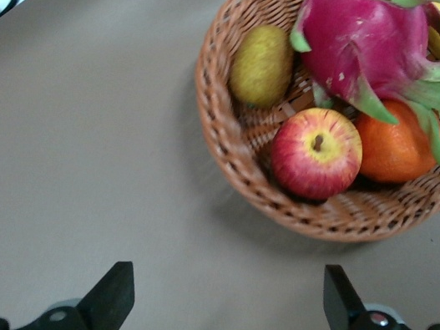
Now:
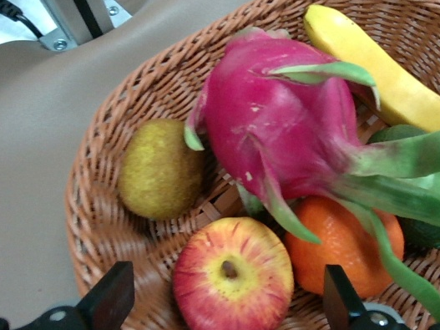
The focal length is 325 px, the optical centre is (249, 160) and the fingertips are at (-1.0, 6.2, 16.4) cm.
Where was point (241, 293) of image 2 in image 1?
[327, 158]
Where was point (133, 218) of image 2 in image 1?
[234, 104]
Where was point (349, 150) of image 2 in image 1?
[425, 63]
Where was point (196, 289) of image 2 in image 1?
[296, 152]
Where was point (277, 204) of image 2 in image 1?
[367, 95]
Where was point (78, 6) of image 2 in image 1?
out of view
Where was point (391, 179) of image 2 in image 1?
out of view
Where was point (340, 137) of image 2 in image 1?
[418, 53]
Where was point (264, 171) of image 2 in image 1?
[359, 71]
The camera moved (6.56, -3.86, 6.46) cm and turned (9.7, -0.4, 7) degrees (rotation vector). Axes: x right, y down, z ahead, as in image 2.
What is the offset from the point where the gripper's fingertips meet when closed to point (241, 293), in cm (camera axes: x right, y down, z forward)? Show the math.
Same point in image 1: (327, 158)
Lens distortion: small
With the camera's turn undone = (327, 158) rotated by (-9.7, 0.4, -7) degrees = (333, 204)
Shift in x = 333 − 241 = 92 px
Pixels from centre = 333 − 249 = 84 px
Depth = (focal length × move right − pixels from centre × move ahead) / shift = (325 × 6.56 − 84 × 6.46) / 92 = (2132 − 542.64) / 92 = 1589.36 / 92 = 17.3 cm
Right of the camera = (x − centre x) × depth / focal length = (241 − 249) × 17.3 / 325 = -0.4 cm
Down from the camera = (y − centre y) × depth / focal length = (293 − 160) × 17.3 / 325 = 7.1 cm
From the fingertips = (right, down, depth) − fingertips = (-0.4, 7.1, 17.3) − (-1.0, 6.2, 16.4) = (0.6, 0.9, 0.9) cm
Between the fingers? maybe
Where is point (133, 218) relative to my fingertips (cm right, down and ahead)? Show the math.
Same point in image 1: (234, 104)
Lens distortion: small
With the camera's turn undone = (234, 104) rotated by (-9.7, 0.4, -7) degrees = (233, 162)
Shift in x = 233 − 133 = 100 px
Pixels from centre = 233 − 249 = -16 px
Depth = (focal length × move right − pixels from centre × move ahead) / shift = (325 × 6.56 − (-16) × 6.46) / 100 = (2132 − (-103.36)) / 100 = 2235.36 / 100 = 22.4 cm
Right of the camera = (x − centre x) × depth / focal length = (133 − 249) × 22.4 / 325 = -8.0 cm
Down from the camera = (y − centre y) × depth / focal length = (218 − 160) × 22.4 / 325 = 4.0 cm
From the fingertips = (right, down, depth) − fingertips = (-8.0, 4.0, 22.4) − (-1.0, 6.2, 16.4) = (-7.0, -2.2, 6.0) cm
Between the fingers? no
